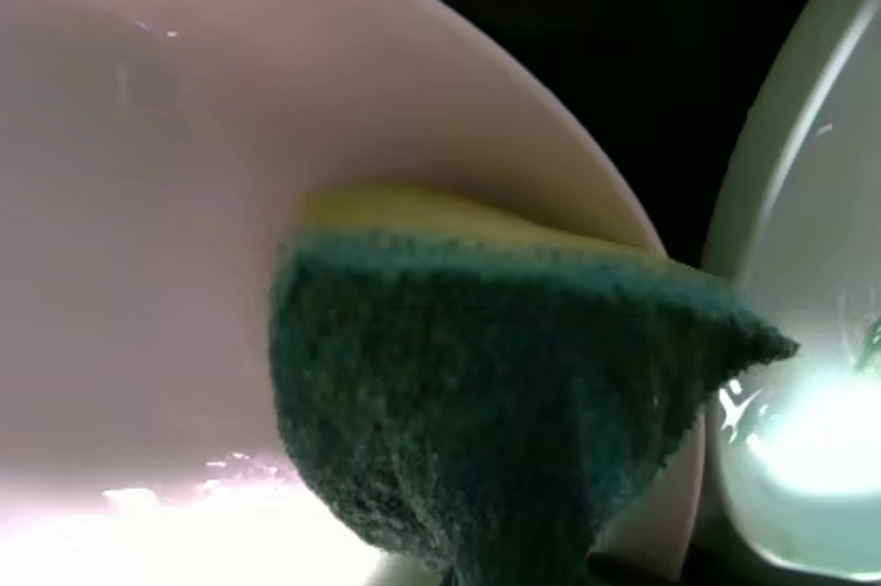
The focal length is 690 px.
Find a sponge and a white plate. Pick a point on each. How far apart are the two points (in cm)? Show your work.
Sponge: at (502, 353), depth ≈ 7.1 cm
White plate: at (92, 117), depth ≈ 7.3 cm
Offset across the image ≈ 5.1 cm
Depth offset = 7.3 - 7.1 = 0.2 cm
Total distance = sqrt(offset across the image^2 + depth offset^2) = sqrt(5.1^2 + 0.2^2) = 5.1 cm
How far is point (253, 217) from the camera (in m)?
0.083
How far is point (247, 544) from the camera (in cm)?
10.7
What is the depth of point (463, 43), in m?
0.071
